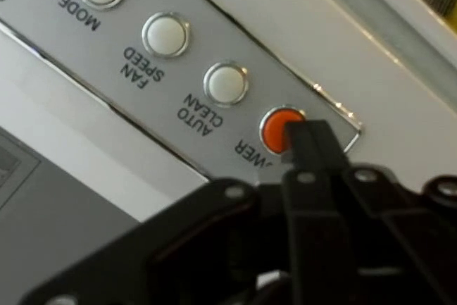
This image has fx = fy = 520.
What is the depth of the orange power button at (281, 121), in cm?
17.3
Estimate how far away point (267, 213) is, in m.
0.122
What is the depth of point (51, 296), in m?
0.088
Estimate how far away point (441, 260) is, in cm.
9.0
